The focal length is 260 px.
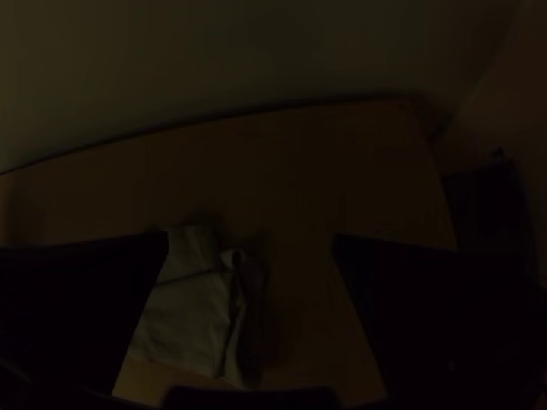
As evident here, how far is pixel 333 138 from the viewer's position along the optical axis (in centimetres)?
40.9

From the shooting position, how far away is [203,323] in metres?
0.34

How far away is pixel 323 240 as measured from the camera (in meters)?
0.37

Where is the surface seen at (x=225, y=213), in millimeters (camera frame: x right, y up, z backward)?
(-71, -14, -385)

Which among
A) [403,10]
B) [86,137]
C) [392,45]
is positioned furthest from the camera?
[86,137]

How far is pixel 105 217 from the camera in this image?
39.4cm

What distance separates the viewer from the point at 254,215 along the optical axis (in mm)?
382

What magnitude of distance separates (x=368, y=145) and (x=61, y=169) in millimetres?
623

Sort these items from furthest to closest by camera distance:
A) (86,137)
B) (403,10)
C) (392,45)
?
1. (86,137)
2. (392,45)
3. (403,10)

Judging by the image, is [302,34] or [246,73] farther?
[246,73]

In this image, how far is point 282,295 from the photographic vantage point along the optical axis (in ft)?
1.14

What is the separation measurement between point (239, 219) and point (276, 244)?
65 mm

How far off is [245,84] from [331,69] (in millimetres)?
151

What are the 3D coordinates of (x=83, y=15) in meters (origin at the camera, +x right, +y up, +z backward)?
(-0.238, 0.234, -0.197)

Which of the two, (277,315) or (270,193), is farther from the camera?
(270,193)

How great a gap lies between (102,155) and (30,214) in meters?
0.26

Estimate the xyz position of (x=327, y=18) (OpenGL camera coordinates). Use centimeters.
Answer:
(8.3, 25.6, -29.1)

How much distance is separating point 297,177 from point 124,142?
0.34 meters

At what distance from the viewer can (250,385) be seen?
0.31 meters

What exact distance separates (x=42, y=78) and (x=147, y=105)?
0.21 meters

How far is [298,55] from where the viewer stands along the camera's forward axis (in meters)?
0.35

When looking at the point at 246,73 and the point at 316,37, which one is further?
the point at 246,73

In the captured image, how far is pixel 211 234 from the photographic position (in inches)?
14.76
